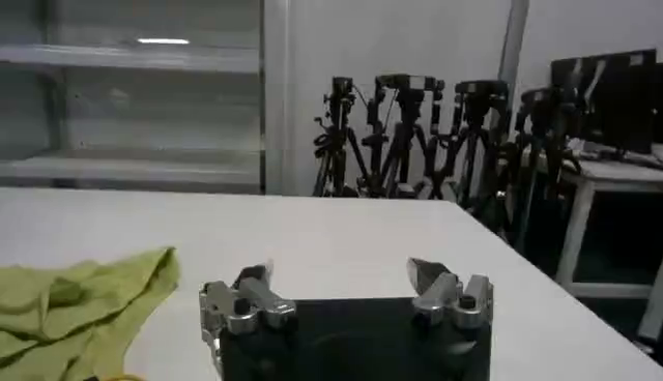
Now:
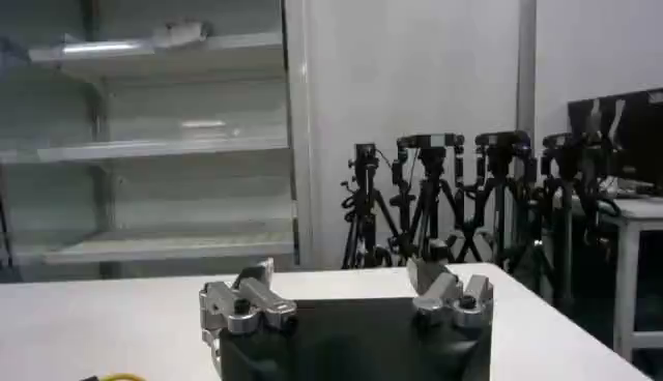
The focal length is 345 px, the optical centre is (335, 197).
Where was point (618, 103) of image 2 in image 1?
[600, 63]
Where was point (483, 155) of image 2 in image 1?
[460, 104]
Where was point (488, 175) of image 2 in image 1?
[463, 125]
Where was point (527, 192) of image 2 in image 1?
[498, 144]
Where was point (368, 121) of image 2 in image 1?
[349, 57]
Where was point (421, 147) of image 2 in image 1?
[399, 88]
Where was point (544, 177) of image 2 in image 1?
[516, 133]
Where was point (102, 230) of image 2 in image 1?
[56, 147]
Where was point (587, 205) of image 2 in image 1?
[553, 162]
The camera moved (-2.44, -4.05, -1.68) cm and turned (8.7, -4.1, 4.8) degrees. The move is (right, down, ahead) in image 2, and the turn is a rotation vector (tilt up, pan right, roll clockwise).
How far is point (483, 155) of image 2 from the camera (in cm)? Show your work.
In image 1: (460, 104)
Lens distortion: small
Corrected for the turn = (460, 104) rotated by (-8.7, 4.1, -4.8) degrees = (478, 146)
Parallax in y = 146 - 155 = -9 px, too small to triangulate
Depth by eye: about 147.1 cm
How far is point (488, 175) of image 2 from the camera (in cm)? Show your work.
In image 1: (463, 125)
Lens distortion: small
Corrected for the turn = (463, 125) rotated by (-8.7, 4.1, -4.8) degrees = (484, 166)
Parallax in y = 166 - 175 = -9 px, too small to triangulate
Depth by eye: about 148.5 cm
